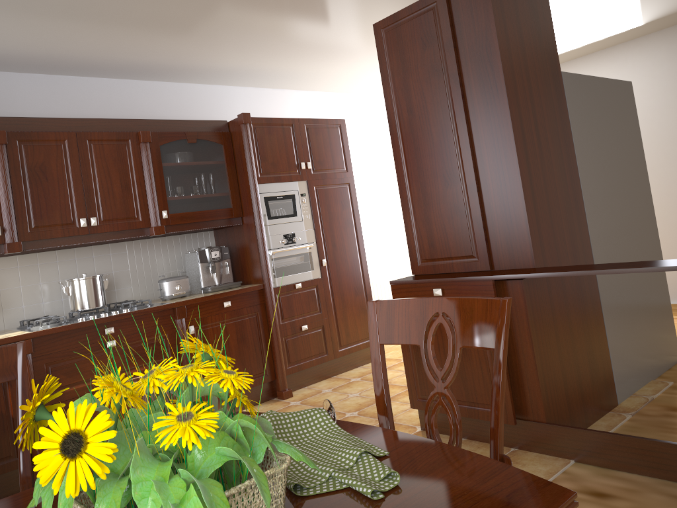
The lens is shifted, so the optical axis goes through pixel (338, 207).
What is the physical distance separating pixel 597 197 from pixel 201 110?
302 centimetres

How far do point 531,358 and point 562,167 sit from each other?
984mm

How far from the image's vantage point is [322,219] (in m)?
4.61

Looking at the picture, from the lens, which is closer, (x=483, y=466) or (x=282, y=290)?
(x=483, y=466)

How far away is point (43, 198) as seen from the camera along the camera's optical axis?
340 centimetres

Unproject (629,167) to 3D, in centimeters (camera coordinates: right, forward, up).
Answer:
(174, 348, 24)

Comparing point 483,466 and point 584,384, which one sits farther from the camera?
point 584,384

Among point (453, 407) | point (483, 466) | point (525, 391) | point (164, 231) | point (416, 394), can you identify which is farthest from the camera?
point (164, 231)

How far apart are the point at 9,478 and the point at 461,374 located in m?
2.38

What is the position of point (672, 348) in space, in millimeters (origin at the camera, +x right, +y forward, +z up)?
(2020, 3539, -858)

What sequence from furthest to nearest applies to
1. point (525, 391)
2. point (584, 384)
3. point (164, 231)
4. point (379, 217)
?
point (379, 217) > point (164, 231) > point (584, 384) > point (525, 391)

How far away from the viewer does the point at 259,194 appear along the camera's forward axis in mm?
4261

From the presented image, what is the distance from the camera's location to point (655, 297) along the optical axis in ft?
11.4

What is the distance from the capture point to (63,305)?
3.82 m

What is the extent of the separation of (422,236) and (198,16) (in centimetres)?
179

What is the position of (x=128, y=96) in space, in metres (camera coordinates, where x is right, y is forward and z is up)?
(-1.55, 4.30, 0.81)

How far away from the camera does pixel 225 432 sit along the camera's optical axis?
63 centimetres

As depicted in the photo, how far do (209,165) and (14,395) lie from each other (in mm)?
1856

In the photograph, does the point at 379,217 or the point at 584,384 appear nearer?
the point at 584,384

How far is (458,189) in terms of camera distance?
2901 millimetres

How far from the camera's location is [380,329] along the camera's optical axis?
3.93 feet

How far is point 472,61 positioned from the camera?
281cm

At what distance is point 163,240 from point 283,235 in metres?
0.89
